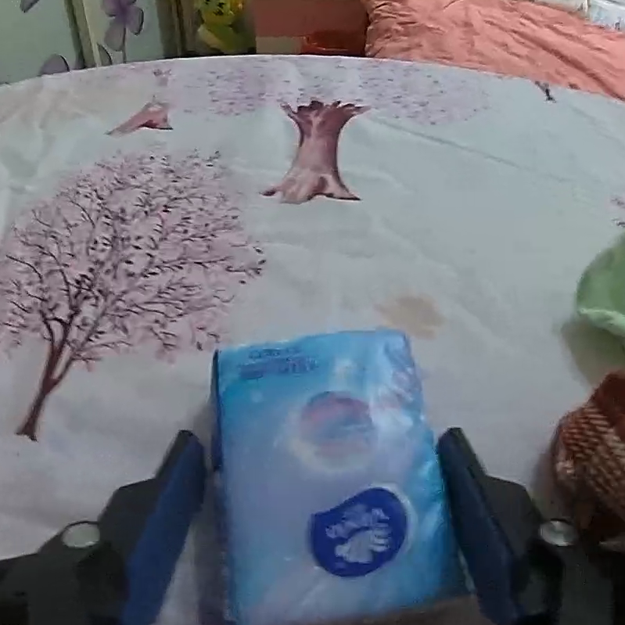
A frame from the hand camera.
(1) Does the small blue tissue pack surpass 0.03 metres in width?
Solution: yes
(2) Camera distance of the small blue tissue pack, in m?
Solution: 0.096 metres
